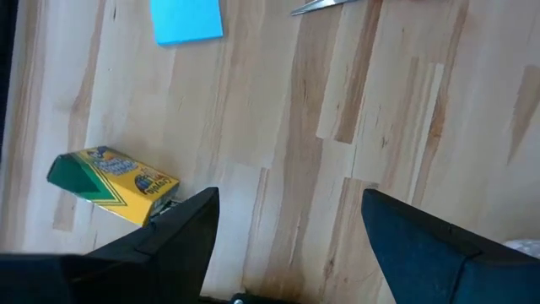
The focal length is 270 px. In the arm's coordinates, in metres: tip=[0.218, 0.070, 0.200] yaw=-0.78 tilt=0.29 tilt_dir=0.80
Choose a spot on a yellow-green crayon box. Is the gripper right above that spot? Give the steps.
Yellow-green crayon box: pixel (96, 172)
Where the gripper would land: (281, 160)
Error right in the picture ≈ -0.178 m
Error up in the picture ≈ -0.006 m
Picture right, in the arm's axes = (cos(yaw), sin(yaw)) = (cos(-0.78), sin(-0.78)) = (0.711, -0.703)
Picture up, in the arm's axes = (-sin(yaw), cos(yaw)) = (0.703, 0.711)
Move = error right × picture right + error up × picture up = -0.178 × (0.711, -0.703) + (-0.006) × (0.703, 0.711) = (-0.131, 0.121) m
Target = tip + move = (0.218, 0.070) + (-0.131, 0.121) = (0.087, 0.191) m
Length of the move = √((-0.131)² + 0.121²) = 0.178 m
Lined up (within 0.02 m)? 0.178 ≥ 0.02, so no
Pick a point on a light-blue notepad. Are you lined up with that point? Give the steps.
Light-blue notepad: pixel (186, 19)
Where the gripper would land: (281, 160)
Error right in the picture ≈ -0.109 m
Error up in the picture ≈ 0.162 m
Picture right, in the arm's axes = (cos(yaw), sin(yaw)) = (cos(-0.78), sin(-0.78)) = (0.711, -0.703)
Picture up, in the arm's axes = (-sin(yaw), cos(yaw)) = (0.703, 0.711)
Move = error right × picture right + error up × picture up = -0.109 × (0.711, -0.703) + 0.162 × (0.703, 0.711) = (0.036, 0.192) m
Target = tip + move = (0.218, 0.070) + (0.036, 0.192) = (0.254, 0.262) m
Length of the move = √(0.036² + 0.192²) = 0.195 m
Lined up (within 0.02 m)? 0.195 ≥ 0.02, so no
